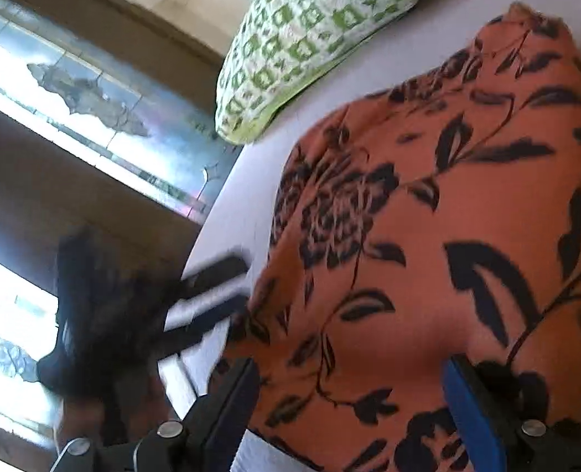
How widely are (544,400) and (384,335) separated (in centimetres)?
7.2

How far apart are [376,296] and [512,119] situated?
0.340 feet

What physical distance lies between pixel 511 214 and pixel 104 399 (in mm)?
241

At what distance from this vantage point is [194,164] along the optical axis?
109.6cm

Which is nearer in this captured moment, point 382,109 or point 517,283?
point 517,283

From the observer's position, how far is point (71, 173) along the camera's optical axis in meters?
0.865

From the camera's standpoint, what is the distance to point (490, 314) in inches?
3.71

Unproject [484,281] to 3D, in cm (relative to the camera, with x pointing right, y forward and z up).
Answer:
(6.5, 10.0, -1.5)

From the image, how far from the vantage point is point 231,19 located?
106.2 cm

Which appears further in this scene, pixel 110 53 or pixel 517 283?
pixel 110 53

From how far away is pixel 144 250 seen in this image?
3.200 ft

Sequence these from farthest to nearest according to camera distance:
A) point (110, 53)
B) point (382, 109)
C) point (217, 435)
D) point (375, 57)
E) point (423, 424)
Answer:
1. point (110, 53)
2. point (375, 57)
3. point (382, 109)
4. point (423, 424)
5. point (217, 435)

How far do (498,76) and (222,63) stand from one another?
1.211m

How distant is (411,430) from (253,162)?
61.7 cm

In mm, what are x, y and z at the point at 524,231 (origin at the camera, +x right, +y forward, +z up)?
(78, 95, 3)

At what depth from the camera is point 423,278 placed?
126 millimetres

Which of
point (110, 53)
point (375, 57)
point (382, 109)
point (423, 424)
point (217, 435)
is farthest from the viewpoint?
point (110, 53)

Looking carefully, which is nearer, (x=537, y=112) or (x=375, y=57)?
(x=537, y=112)

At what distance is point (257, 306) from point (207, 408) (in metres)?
0.154

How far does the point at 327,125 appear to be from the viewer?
10.64 inches

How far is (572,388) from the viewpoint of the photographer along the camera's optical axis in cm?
6.6

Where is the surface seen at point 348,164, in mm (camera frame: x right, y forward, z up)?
(38, 227, 49)

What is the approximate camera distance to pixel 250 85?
604 mm
